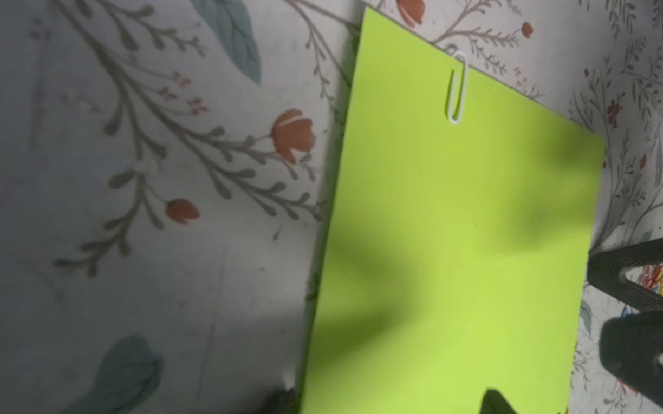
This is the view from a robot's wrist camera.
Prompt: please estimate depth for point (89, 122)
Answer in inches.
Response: 3.1

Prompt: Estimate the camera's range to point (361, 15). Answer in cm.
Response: 10.1

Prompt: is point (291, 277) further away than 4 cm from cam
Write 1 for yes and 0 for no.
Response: 1

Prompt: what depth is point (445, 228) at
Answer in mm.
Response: 119

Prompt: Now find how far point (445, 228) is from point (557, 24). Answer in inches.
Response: 3.9

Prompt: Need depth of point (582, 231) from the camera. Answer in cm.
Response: 16.1

